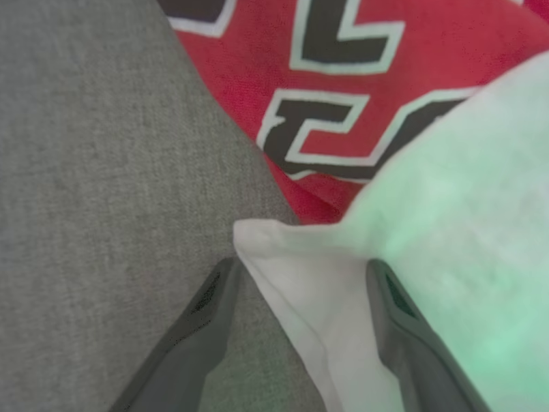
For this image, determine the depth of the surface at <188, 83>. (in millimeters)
106 mm

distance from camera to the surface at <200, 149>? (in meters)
0.105 m

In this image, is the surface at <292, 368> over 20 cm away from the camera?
no

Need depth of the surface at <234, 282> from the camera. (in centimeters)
10.0 cm

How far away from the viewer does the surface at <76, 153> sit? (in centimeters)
9.6 cm

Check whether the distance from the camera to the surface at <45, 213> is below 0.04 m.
no

